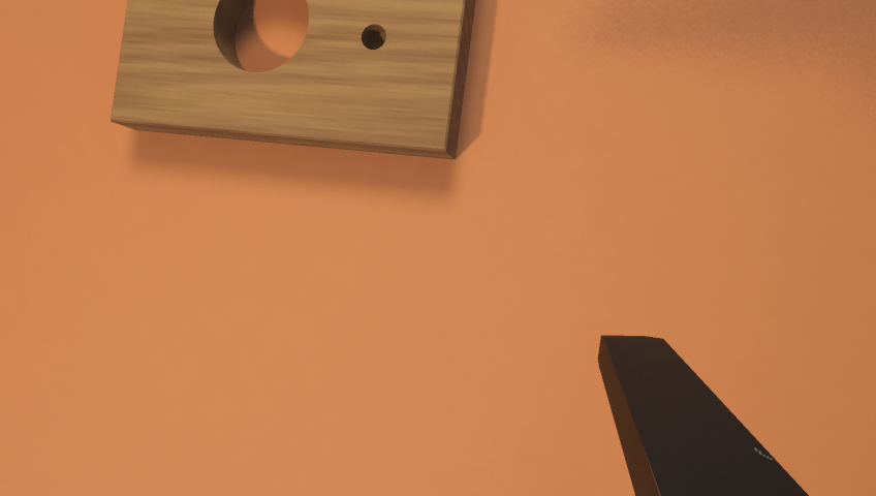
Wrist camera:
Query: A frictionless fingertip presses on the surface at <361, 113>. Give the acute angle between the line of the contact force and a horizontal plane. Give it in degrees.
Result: approx. 90 deg
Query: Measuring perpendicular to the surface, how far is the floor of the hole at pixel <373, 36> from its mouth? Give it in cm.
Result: approx. 0.6 cm
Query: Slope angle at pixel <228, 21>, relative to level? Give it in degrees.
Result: approx. 90 deg
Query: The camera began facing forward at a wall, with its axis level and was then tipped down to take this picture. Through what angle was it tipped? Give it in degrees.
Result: approx. 77 deg
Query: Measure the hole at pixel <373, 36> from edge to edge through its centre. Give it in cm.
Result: approx. 0.7 cm
